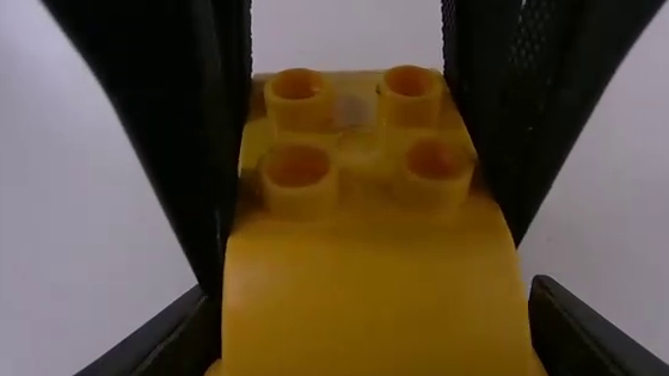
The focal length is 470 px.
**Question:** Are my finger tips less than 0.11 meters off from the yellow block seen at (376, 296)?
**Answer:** yes

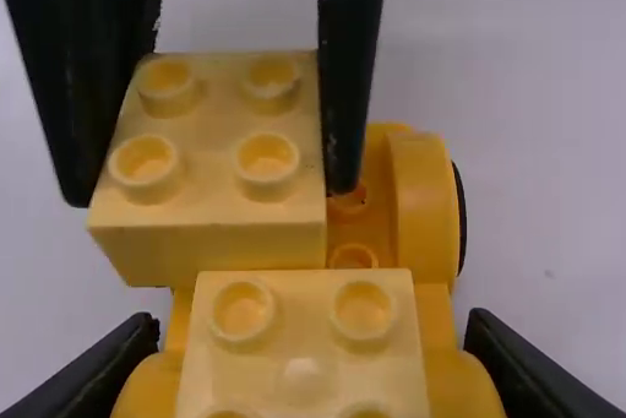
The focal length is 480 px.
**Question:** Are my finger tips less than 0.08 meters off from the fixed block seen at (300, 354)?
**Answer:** yes

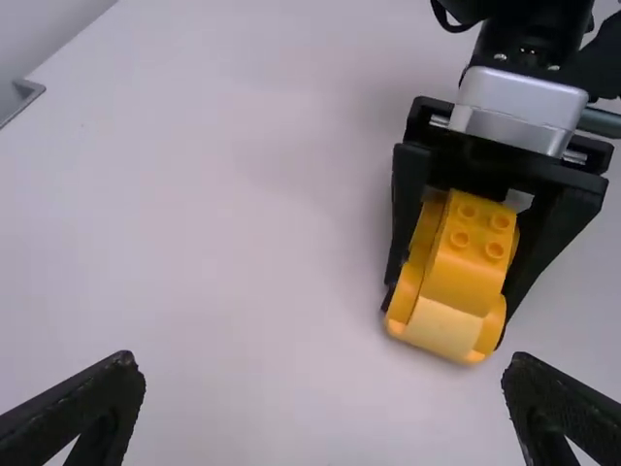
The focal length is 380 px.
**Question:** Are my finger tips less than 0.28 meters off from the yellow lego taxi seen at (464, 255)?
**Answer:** yes

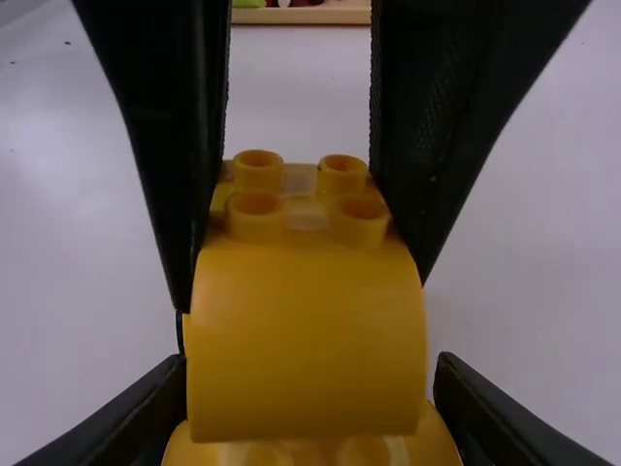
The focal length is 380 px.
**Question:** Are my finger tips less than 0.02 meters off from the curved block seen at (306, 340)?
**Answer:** no

